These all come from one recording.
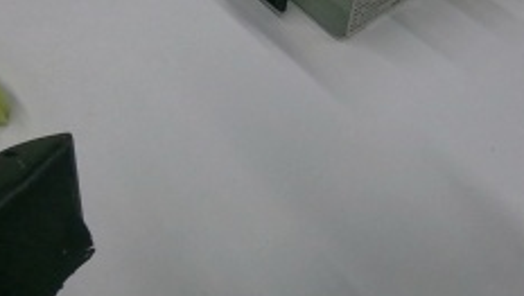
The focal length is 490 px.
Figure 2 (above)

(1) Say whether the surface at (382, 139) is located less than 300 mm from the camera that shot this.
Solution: Yep.
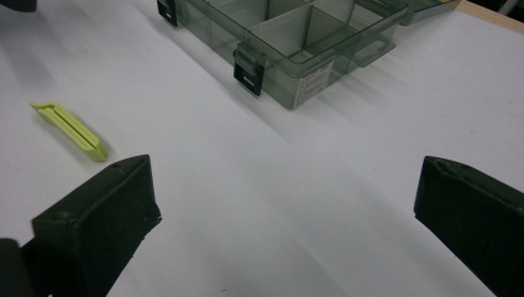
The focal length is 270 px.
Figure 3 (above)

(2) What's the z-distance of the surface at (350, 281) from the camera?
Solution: 129 mm.
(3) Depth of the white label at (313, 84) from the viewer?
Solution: About 187 mm from the camera.
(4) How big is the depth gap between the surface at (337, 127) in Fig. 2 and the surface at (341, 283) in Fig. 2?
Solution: The surface at (337, 127) in Fig. 2 is farther by 28 mm.
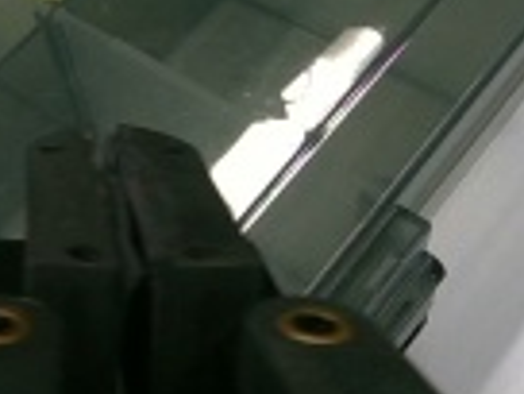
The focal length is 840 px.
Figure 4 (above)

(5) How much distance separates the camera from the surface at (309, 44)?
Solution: About 186 mm from the camera.
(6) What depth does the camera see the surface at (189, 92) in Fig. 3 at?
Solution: Somewhere near 200 mm.
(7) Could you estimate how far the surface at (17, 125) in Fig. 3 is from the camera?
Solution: The depth is 174 mm.
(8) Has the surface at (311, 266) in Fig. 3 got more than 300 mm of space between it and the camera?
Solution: Nope.
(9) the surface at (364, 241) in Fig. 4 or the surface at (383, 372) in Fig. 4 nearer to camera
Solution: It's the surface at (383, 372) in Fig. 4.
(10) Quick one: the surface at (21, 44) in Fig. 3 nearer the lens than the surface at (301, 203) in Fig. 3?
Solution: Nope.
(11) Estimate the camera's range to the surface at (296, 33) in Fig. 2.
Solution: It's about 193 mm away.
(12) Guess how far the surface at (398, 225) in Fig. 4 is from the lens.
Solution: Maybe 122 mm.
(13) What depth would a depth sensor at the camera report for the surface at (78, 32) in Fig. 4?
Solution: I'd estimate 137 mm.
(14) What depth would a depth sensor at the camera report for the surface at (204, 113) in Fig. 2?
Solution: The surface at (204, 113) in Fig. 2 sits about 171 mm away.
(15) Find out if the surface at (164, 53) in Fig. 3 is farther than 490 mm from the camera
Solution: Nope.
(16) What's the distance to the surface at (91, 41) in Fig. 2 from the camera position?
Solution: It's 188 mm away.
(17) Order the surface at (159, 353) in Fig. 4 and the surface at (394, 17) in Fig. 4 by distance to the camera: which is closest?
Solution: The surface at (159, 353) in Fig. 4 sits closer.
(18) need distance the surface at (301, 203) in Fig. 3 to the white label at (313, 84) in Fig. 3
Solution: They're about 84 mm apart.
